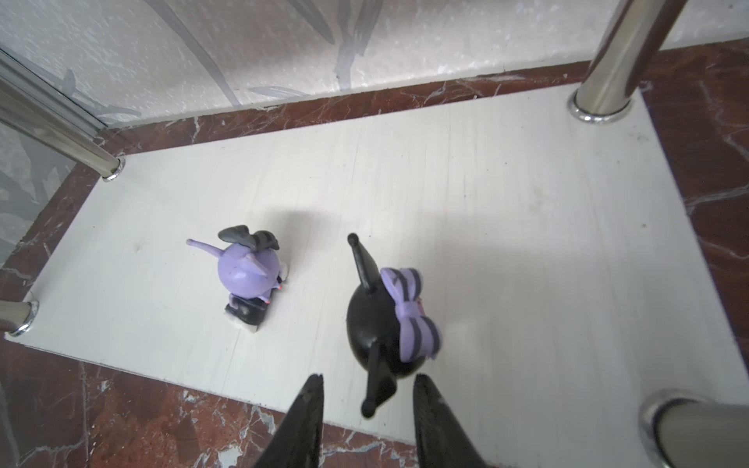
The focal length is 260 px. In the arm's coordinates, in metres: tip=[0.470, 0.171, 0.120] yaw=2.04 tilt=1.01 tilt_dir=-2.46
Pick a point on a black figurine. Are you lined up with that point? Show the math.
Black figurine: pixel (367, 320)
Going straight down, the gripper lands at: (393, 389)
Gap right in the picture: about 0.004 m
Gap up in the picture: about 0.018 m
Picture right, in the arm's axes = (cos(yaw), sin(yaw)) = (cos(2.04), sin(2.04)) = (-0.452, 0.892)
Picture up, in the arm's axes = (-sin(yaw), cos(yaw)) = (-0.892, -0.452)
Move = gap right * picture right + gap up * picture up = 0.004 * (-0.452, 0.892) + 0.018 * (-0.892, -0.452) = (-0.018, -0.005) m
Target = tip + move = (0.470, 0.171) + (-0.018, -0.005) = (0.452, 0.166) m
Distance to move = sqrt((-0.018)^2 + (-0.005)^2) = 0.019 m
Lined up (within 0.02 m)? 0.019 < 0.02, so yes
